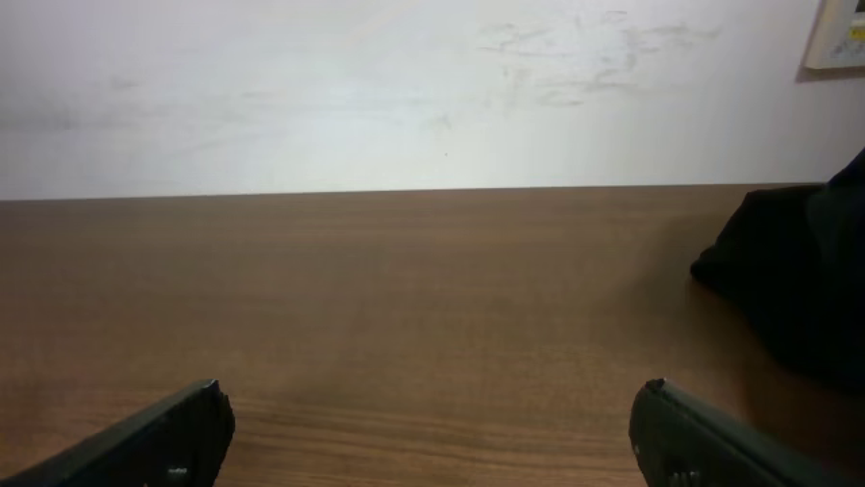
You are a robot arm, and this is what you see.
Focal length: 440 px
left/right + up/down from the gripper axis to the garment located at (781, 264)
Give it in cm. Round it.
It's 25 cm to the right and 7 cm down.

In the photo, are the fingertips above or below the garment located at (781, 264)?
The fingertips appear below the garment located at (781, 264) in the photo.

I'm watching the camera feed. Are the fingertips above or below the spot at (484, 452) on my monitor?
The fingertips appear above the spot at (484, 452) in the picture.

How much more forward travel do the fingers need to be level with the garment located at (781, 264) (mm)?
209 mm more.

